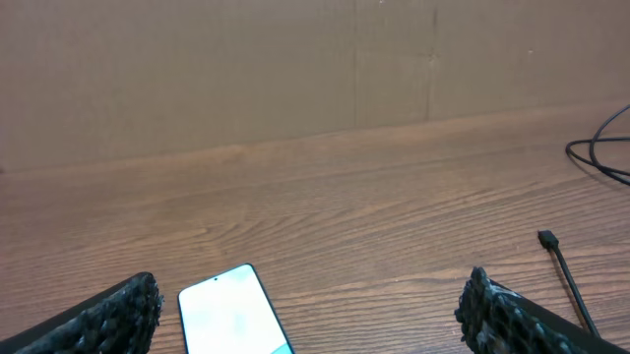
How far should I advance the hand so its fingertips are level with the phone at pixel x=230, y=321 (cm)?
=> Approximately 11.7 cm.
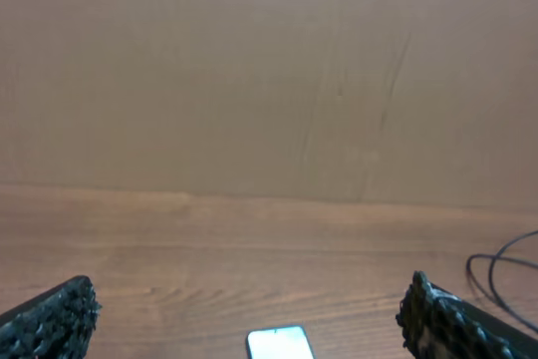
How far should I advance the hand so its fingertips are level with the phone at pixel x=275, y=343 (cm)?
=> Approximately 19.5 cm.
